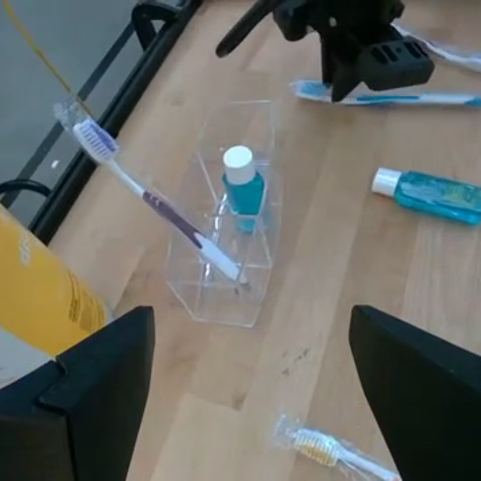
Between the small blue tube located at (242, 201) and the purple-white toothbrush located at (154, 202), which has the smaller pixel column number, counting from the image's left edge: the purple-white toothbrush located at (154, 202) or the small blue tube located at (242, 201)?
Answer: the purple-white toothbrush
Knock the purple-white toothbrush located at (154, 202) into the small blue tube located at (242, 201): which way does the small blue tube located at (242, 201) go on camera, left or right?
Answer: right
